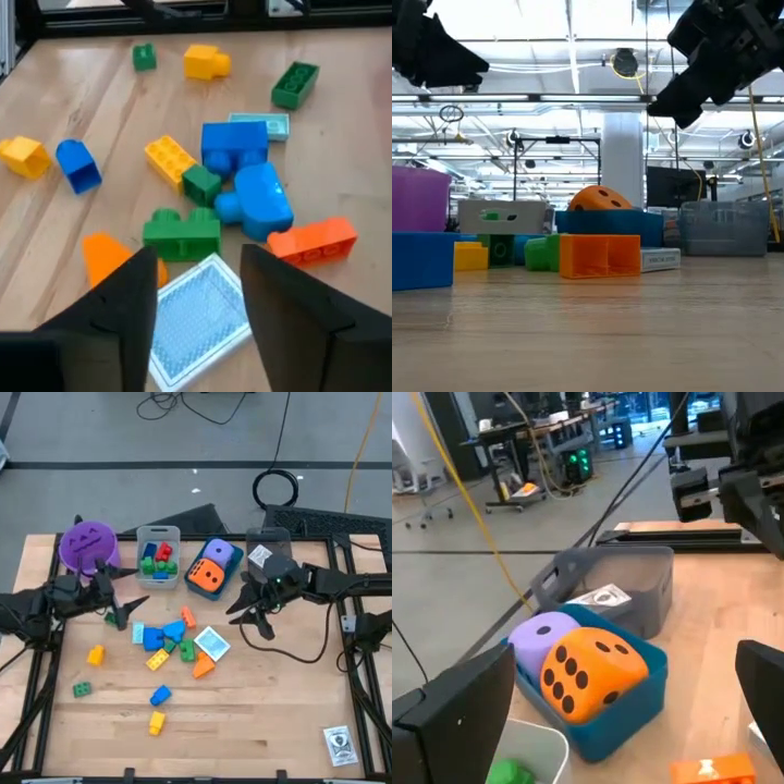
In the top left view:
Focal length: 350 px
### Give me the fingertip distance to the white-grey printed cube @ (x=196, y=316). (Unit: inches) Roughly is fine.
6 in.

